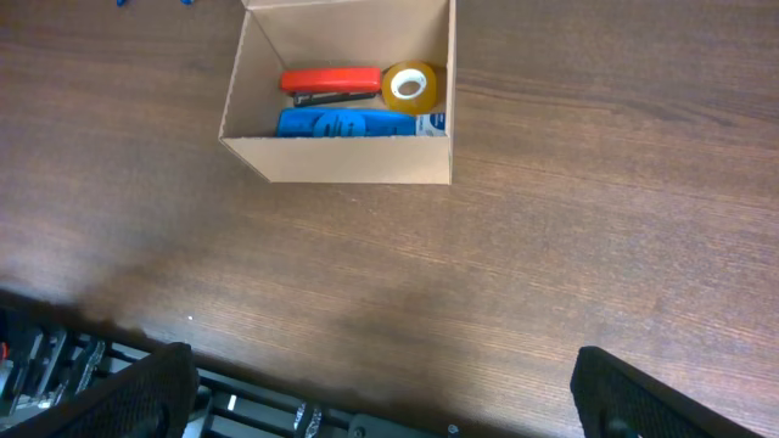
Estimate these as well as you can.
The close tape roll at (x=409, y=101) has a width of 0.06 meters.
